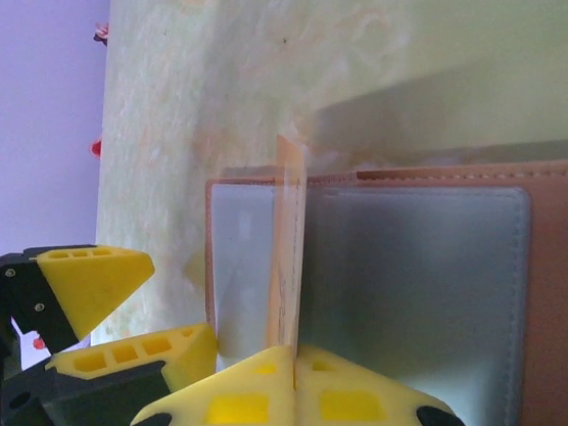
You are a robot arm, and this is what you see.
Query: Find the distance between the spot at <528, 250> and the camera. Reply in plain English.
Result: Roughly 7.0 centimetres.
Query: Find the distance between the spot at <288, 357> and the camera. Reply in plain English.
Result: Roughly 8.4 centimetres.
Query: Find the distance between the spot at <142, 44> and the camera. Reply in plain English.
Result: Roughly 36.0 centimetres.
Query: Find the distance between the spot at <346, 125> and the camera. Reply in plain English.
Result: Roughly 11.8 centimetres.
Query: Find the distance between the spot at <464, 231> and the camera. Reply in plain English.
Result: Roughly 8.0 centimetres.
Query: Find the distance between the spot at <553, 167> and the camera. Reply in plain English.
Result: Roughly 7.0 centimetres.
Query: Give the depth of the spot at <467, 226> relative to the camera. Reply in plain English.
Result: 8.0 centimetres or so.
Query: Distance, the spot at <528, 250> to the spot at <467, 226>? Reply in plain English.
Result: My estimate is 1.3 centimetres.
